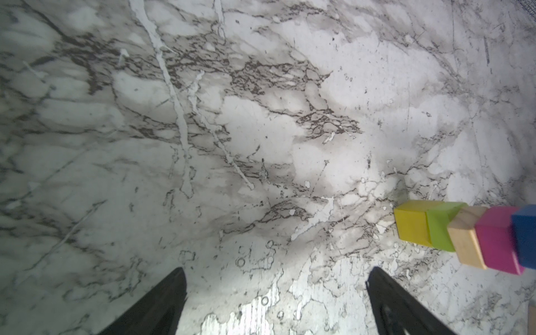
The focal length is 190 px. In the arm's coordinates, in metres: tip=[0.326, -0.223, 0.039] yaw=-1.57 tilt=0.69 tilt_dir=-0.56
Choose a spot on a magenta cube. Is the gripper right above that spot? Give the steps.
Magenta cube: pixel (494, 227)
Going straight down, the gripper lands at: (252, 258)
Offset right in the image ~ 0.136 m
Offset up in the image ~ 0.020 m
Image right, in the arm's axes = (cos(yaw), sin(yaw)) = (cos(-1.57), sin(-1.57)) = (0.001, -1.000)
Image up, in the arm's axes = (-sin(yaw), cos(yaw)) = (1.000, 0.001)
Move = offset right * image right + offset up * image up = 0.136 * (0.001, -1.000) + 0.020 * (1.000, 0.001) = (0.020, -0.136) m
New position = tip + move = (0.326, -0.223) + (0.020, -0.136) = (0.346, -0.359) m
Length of the move = sqrt(0.020**2 + (-0.136)**2) = 0.137 m
Lined up (within 0.02 m)? 0.137 >= 0.02, so no
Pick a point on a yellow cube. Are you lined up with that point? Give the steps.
Yellow cube: pixel (410, 213)
Going straight down, the gripper lands at: (252, 258)
Offset right in the image ~ 0.140 m
Offset up in the image ~ 0.023 m
Image right, in the arm's axes = (cos(yaw), sin(yaw)) = (cos(-1.57), sin(-1.57)) = (0.001, -1.000)
Image up, in the arm's axes = (-sin(yaw), cos(yaw)) = (1.000, 0.001)
Move = offset right * image right + offset up * image up = 0.140 * (0.001, -1.000) + 0.023 * (1.000, 0.001) = (0.023, -0.140) m
New position = tip + move = (0.326, -0.223) + (0.023, -0.140) = (0.349, -0.363) m
Length of the move = sqrt(0.023**2 + (-0.140)**2) = 0.142 m
Lined up (within 0.02 m)? 0.142 >= 0.02, so no
